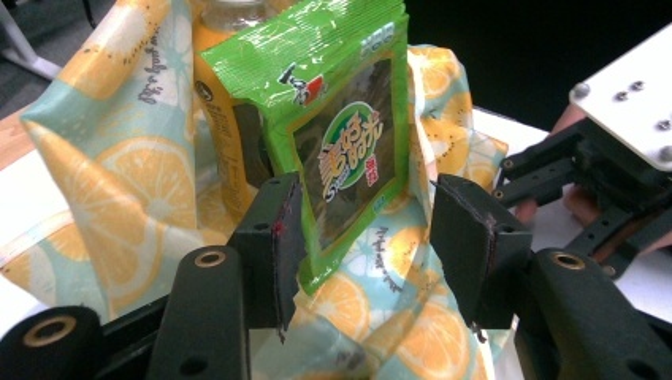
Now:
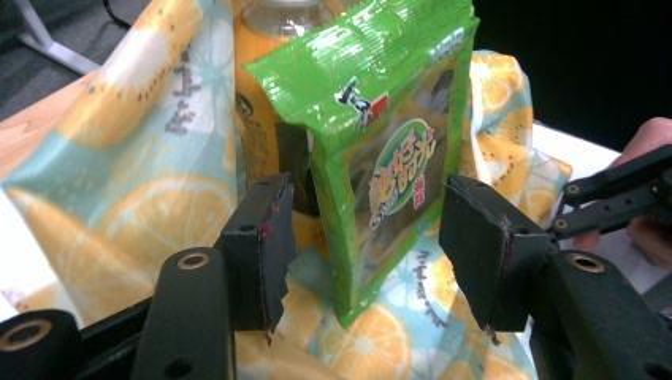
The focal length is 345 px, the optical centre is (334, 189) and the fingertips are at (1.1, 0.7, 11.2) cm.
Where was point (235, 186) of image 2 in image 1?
[193, 155]
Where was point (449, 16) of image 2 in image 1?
[381, 13]
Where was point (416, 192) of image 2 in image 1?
[368, 170]
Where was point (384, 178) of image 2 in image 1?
[333, 154]
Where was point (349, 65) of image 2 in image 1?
[289, 53]
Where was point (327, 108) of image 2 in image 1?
[269, 87]
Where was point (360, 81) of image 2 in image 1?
[299, 66]
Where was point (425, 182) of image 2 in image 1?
[377, 162]
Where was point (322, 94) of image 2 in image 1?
[265, 75]
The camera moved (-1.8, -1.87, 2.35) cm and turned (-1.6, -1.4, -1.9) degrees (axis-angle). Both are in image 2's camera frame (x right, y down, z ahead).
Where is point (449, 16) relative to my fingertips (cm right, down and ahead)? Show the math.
In image 1: (381, 13)
Lens distortion: small
With the camera's turn undone = (381, 13) rotated by (1.6, 1.4, 1.9) degrees = (396, 2)
Disparity in x = 396 - 449 = -53 px
Pixels from centre = 396 - 334 = 62 px
Depth = (focal length * move right - pixels from centre * move ahead) / disparity = (345 * (-1.8) - 62 * 2.35) / (-53) = (-621 - 145.7) / (-53) = -766.7 / (-53) = 14.5 cm
Right of the camera = (x - centre x) * depth / focal length = (449 - 334) * 14.5 / 345 = 4.8 cm
Down from the camera = (y - centre y) * depth / focal length = (16 - 189) * 14.5 / 345 = -7.3 cm
Offset = (right, down, depth) - fingertips = (4.8, -7.3, 14.5) - (1.1, 0.7, 11.2) = (3.7, -8.0, 3.3) cm
Would closing now pinch that exact spot? no
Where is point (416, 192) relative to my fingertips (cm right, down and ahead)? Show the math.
In image 1: (368, 170)
Lens distortion: small
With the camera's turn undone = (368, 170) rotated by (1.6, 1.4, 1.9) degrees = (377, 162)
Disparity in x = 377 - 416 = -39 px
Pixels from centre = 377 - 334 = 43 px
Depth = (focal length * move right - pixels from centre * move ahead) / disparity = (345 * (-1.8) - 43 * 2.35) / (-39) = (-621 - 101.05) / (-39) = -722.05 / (-39) = 18.5 cm
Right of the camera = (x - centre x) * depth / focal length = (416 - 334) * 18.5 / 345 = 4.4 cm
Down from the camera = (y - centre y) * depth / focal length = (192 - 189) * 18.5 / 345 = 0.2 cm
Offset = (right, down, depth) - fingertips = (4.4, 0.2, 18.5) - (1.1, 0.7, 11.2) = (3.3, -0.5, 7.3) cm
Would closing now pinch that exact spot? no
